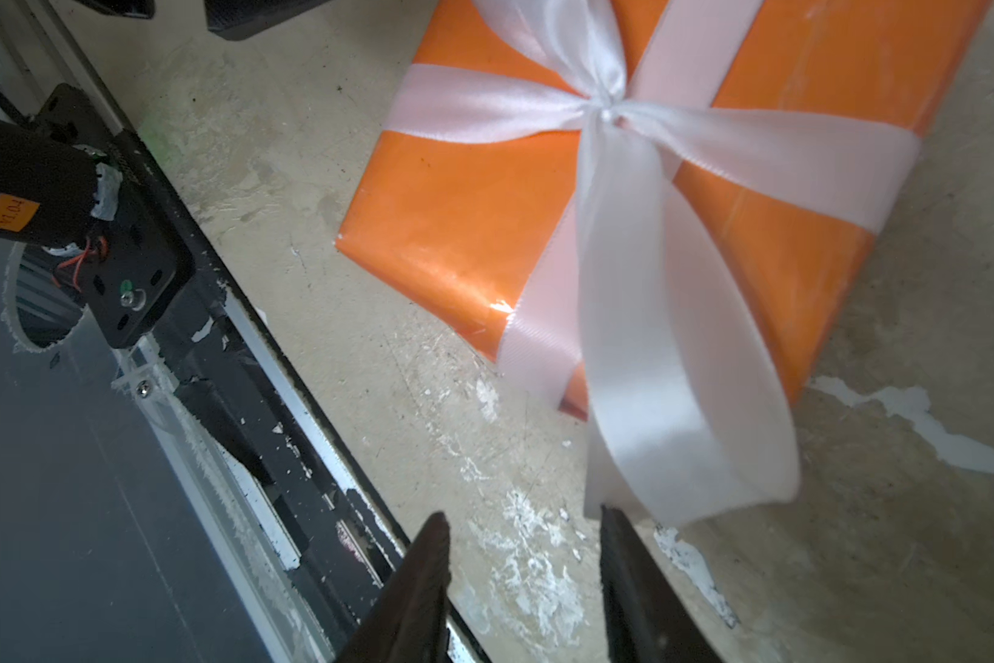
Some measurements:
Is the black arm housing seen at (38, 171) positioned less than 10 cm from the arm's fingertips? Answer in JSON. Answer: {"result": false}
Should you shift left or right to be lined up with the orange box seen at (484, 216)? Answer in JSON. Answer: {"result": "left"}
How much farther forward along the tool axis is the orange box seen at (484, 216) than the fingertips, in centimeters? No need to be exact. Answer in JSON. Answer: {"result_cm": 5}
